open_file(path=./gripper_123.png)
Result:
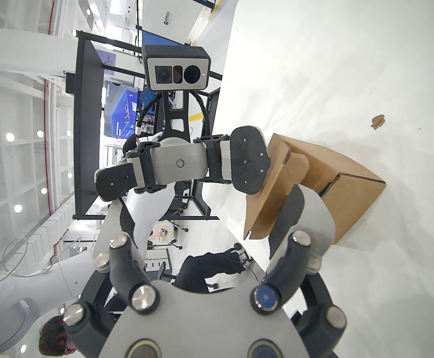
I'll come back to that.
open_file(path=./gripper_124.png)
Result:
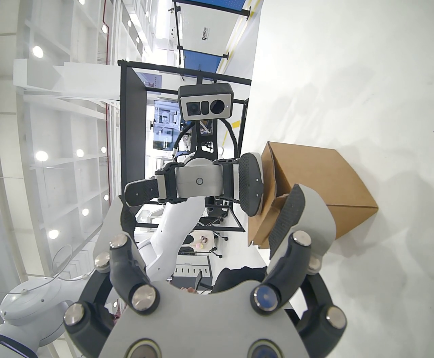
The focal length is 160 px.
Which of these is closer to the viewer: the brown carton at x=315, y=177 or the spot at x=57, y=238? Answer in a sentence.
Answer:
The closer one is the brown carton at x=315, y=177.
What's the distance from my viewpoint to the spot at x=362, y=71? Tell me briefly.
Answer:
Looks like 15 centimeters.
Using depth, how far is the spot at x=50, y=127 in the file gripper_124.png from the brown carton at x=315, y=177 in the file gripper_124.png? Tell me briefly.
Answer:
About 446 centimeters.
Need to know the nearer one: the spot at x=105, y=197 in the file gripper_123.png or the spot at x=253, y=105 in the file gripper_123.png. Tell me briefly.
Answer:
The spot at x=105, y=197 in the file gripper_123.png.
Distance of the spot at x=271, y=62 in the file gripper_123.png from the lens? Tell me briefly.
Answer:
About 30 centimeters.
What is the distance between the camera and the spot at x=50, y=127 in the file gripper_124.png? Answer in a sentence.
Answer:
I'd say 302 centimeters.
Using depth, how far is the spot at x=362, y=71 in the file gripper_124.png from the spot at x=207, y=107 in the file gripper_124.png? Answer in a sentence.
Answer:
That's roughly 17 centimeters.
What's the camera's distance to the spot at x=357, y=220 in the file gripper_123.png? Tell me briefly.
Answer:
Approximately 16 centimeters.
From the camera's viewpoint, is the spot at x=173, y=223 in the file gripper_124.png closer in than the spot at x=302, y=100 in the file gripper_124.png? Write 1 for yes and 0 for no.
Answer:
0
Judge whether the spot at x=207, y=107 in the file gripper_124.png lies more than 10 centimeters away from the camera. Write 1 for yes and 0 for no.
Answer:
1
